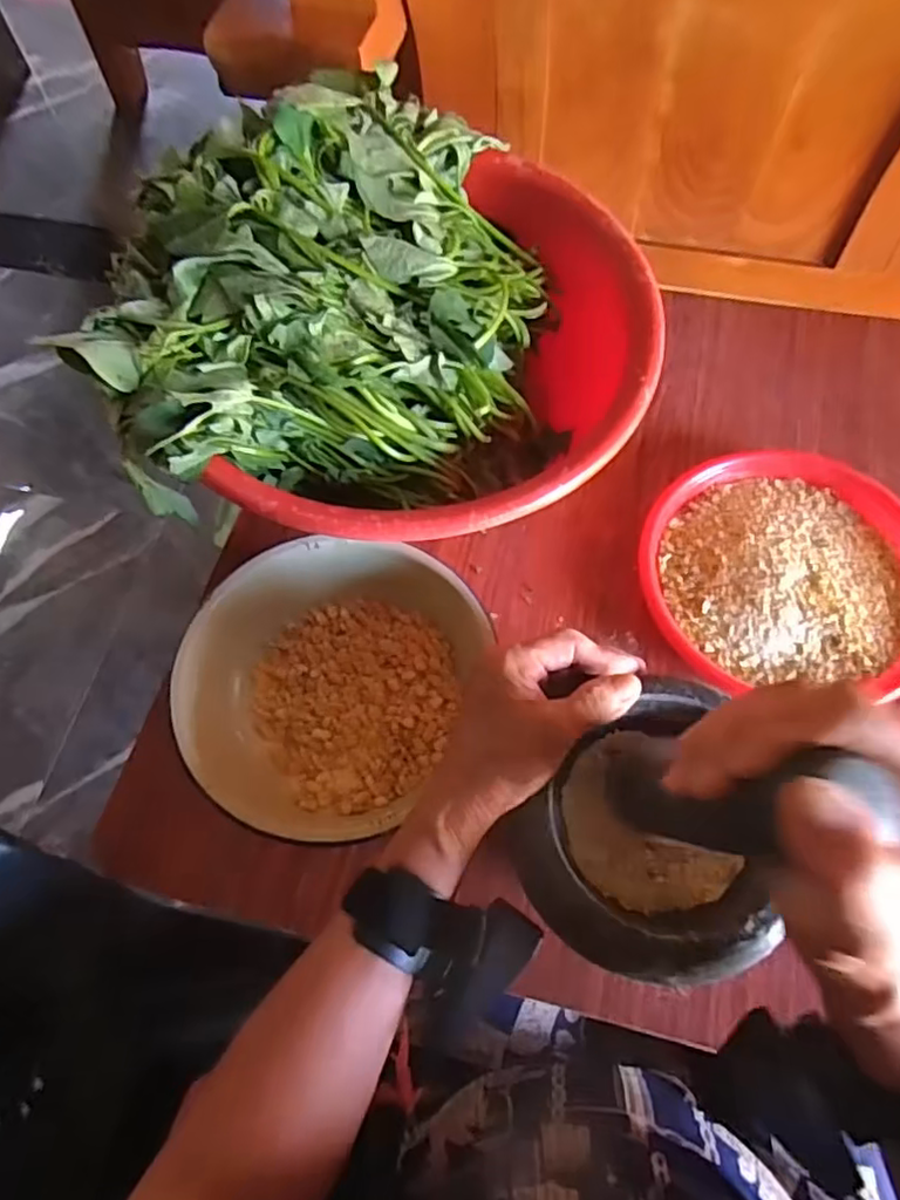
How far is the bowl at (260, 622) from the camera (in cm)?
44.9
